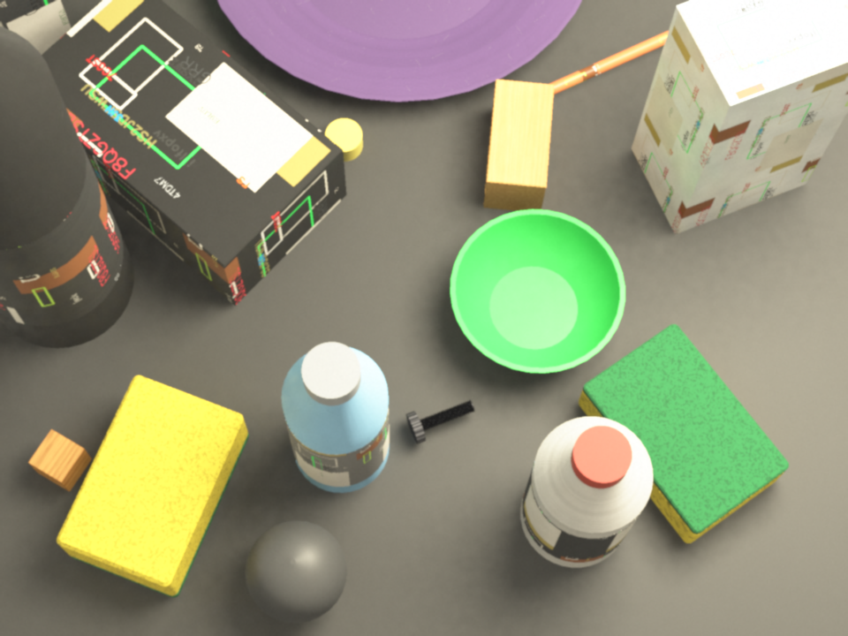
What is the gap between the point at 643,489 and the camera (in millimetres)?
807

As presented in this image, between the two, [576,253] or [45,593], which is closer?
[45,593]

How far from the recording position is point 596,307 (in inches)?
36.84

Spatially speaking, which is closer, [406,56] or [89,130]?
[89,130]

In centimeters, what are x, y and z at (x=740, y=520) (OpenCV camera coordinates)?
(18.6, 11.9, 90.5)

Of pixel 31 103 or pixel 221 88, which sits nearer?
pixel 31 103

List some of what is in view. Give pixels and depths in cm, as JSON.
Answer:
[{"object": "sponge", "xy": [155, 486], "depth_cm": 86.7}, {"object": "pen", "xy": [609, 63], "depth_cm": 100.0}]

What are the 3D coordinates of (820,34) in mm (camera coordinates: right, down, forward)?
(211, -151, 820)

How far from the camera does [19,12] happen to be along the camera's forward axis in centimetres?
95.3

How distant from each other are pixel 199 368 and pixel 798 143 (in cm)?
38.1

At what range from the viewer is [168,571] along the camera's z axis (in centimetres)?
85.1

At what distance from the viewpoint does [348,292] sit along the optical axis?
0.951 m

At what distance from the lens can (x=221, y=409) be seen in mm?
883

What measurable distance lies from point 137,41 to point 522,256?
26.9cm

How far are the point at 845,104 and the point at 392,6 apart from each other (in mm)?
308

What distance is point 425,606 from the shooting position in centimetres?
88.5

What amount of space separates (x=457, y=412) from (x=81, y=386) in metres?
0.227

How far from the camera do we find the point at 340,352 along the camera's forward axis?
0.784m
